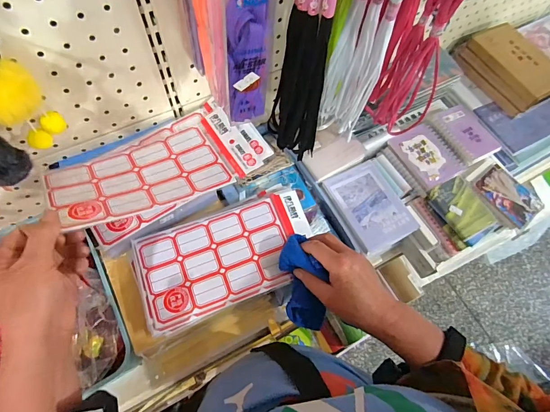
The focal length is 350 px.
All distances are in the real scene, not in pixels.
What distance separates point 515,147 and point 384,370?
49.7 centimetres

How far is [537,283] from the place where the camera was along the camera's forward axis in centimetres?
139.5

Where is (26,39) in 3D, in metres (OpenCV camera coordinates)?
(-0.228, -0.153, 0.318)

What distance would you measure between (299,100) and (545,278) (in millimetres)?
1501

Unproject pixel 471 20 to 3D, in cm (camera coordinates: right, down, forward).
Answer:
(38.7, -36.6, 68.0)

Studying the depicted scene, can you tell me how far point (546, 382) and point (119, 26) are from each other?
167.9cm

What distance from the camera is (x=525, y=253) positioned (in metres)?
1.442

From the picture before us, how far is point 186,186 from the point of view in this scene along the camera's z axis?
415mm

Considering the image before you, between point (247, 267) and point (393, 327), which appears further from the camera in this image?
point (247, 267)

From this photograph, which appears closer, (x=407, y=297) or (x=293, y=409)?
(x=293, y=409)

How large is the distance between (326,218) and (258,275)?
162 mm

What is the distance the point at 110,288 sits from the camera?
0.483 metres

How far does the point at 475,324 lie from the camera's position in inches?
51.80

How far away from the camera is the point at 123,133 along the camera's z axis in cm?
47.1

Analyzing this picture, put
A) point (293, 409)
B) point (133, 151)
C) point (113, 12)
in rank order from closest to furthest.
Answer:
point (293, 409) → point (113, 12) → point (133, 151)

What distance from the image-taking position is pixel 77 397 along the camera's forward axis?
31.4 centimetres

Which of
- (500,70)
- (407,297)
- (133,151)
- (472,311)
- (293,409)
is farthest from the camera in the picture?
(472,311)

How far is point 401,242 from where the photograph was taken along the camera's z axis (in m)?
0.599

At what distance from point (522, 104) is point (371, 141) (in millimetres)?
291

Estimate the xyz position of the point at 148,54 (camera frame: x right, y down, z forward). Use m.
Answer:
(-0.143, -0.172, 0.393)

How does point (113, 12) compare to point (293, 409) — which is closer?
point (293, 409)

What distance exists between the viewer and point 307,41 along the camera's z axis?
376 millimetres

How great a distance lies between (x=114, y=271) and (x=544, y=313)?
1.585 meters
